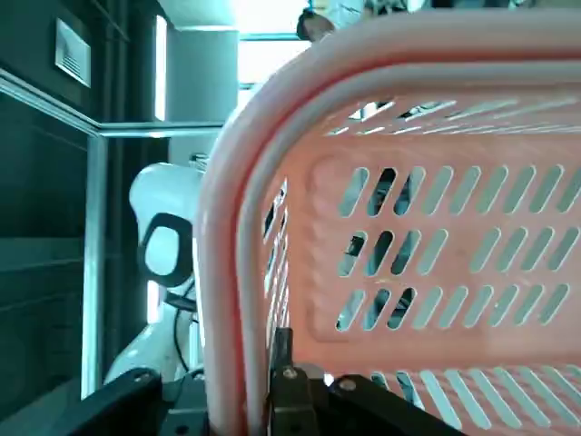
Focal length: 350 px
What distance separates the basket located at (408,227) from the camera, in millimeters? 229 mm
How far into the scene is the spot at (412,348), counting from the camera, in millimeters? 241 mm
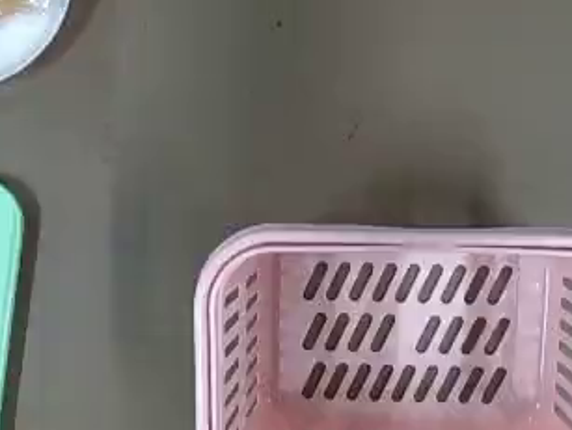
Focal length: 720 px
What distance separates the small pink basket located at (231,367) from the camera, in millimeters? 478 mm
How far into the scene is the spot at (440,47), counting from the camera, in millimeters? 550 mm
